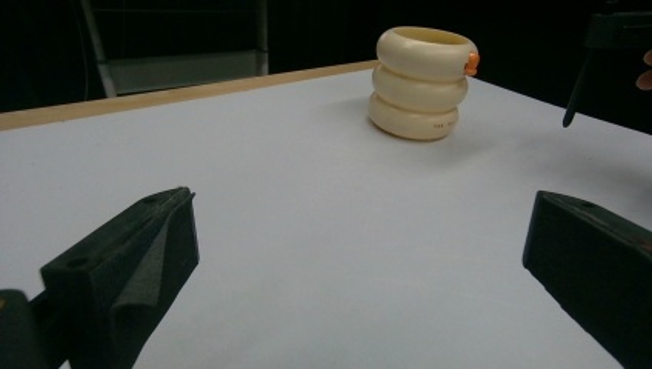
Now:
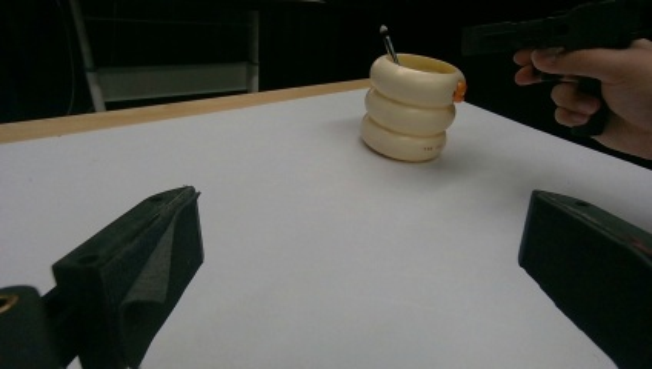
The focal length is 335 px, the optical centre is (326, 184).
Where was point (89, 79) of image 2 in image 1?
[101, 71]
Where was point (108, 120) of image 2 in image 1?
[113, 106]
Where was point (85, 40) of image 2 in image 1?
[95, 32]
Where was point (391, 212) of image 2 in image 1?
[399, 192]
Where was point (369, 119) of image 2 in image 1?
[377, 97]
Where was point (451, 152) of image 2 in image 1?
[463, 130]
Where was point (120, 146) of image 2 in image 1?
[123, 131]
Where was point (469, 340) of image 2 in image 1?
[481, 322]
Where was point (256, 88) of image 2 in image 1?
[265, 75]
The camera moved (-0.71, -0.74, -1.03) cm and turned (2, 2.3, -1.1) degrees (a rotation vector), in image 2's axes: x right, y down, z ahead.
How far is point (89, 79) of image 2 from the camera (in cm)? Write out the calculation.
Same point in image 1: (101, 71)
Lens distortion: small
Corrected for the turn = (101, 71) rotated by (-2, -2.3, 1.1) degrees = (86, 76)
Disparity in x = 86 − 89 = -3 px, too small to triangulate
Depth ≈ 135.4 cm
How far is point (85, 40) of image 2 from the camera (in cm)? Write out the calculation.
Same point in image 1: (95, 32)
Lens distortion: small
Corrected for the turn = (95, 32) rotated by (-2, -2.3, 1.1) degrees = (81, 37)
Disparity in x = 81 − 85 = -4 px, too small to triangulate
Depth ≈ 128.6 cm
